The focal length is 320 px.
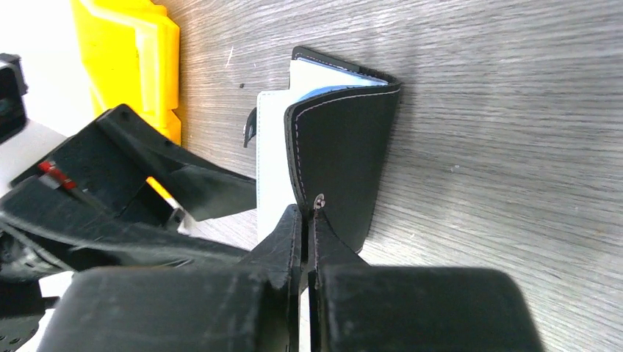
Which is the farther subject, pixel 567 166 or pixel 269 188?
pixel 269 188

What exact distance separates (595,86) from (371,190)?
0.336 ft

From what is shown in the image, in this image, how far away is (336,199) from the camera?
148 mm

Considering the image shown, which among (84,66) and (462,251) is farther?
(84,66)

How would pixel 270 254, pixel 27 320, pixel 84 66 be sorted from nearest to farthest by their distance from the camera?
pixel 270 254 → pixel 27 320 → pixel 84 66

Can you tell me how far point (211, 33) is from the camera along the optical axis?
0.961 ft

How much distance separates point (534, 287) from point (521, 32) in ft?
0.34

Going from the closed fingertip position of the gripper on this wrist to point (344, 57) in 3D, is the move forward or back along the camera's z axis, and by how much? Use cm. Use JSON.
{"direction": "forward", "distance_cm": 3.1}

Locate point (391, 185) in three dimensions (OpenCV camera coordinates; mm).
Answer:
(44, 5, 180)

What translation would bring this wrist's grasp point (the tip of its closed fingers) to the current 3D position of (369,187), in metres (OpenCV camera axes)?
(0.033, -0.011, 0.024)

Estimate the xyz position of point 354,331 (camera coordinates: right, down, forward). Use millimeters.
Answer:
(4, 15, 30)

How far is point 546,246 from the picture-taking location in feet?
0.42

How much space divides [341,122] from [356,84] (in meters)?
0.05

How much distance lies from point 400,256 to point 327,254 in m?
0.12

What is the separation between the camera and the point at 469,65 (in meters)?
0.13

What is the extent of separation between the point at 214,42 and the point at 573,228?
0.963 feet

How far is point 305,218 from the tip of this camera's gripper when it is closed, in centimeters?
2.7

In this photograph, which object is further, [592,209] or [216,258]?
[216,258]

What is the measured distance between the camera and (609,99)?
0.10 meters

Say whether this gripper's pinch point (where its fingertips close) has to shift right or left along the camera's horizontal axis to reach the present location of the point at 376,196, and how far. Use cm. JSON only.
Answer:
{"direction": "right", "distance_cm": 4.0}

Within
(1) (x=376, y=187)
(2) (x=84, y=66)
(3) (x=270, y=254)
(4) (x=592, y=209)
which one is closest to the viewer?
(3) (x=270, y=254)

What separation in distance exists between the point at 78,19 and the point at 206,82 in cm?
22.0

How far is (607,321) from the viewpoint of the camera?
0.12 meters

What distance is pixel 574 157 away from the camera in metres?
0.11

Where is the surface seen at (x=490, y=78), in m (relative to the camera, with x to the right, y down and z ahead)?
(0.071, -0.040, 0.126)

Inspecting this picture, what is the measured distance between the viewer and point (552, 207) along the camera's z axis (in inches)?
4.80

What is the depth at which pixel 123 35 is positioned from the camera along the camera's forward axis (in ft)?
1.43
